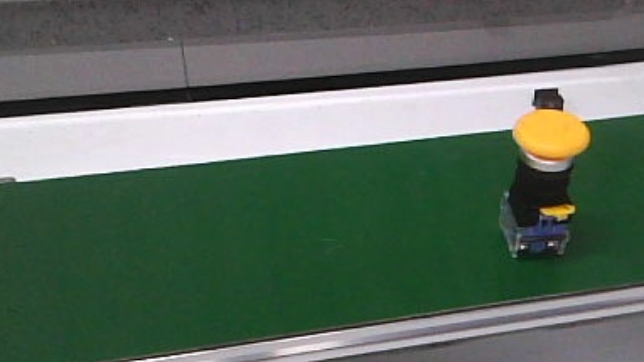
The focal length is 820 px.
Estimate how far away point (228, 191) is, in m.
0.485
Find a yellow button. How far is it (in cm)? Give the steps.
Location: (548, 133)
Edges: (515, 134), (589, 134)
Size in pixels = 589 - 515 = 74 px
Real size ~ 3.6 cm
Distance from the camera = focal length * real size / size in pixels = 820 * 3.6 / 74 = 39.9 cm
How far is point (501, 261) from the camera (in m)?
0.446
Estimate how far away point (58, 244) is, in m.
0.446
